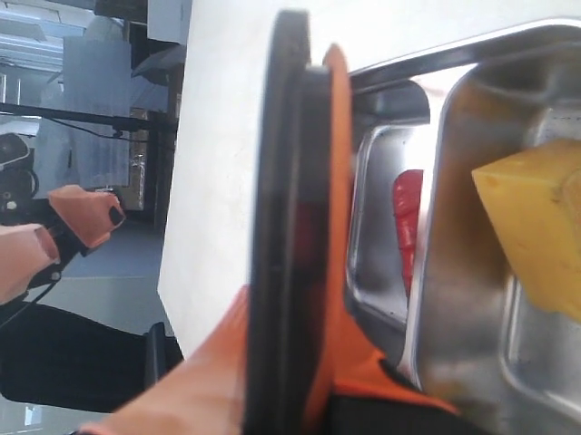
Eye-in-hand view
Query: Guess how far pixel (154, 178) is from the lens. In millimeters, please. Reply in plain English.
Result: Pixel (154, 178) has a depth from the camera of 2074 mm.
Query: Point to the cheese. Don't guess: give "n/a" if it isn't shown.
Result: (536, 227)
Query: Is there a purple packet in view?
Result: No
Query: Let me know the depth of the sausage. In millimeters, please. Reply in plain English. Don't guess: give "n/a" if it isn't shown.
Result: In this image, the depth of the sausage is roughly 235 mm.
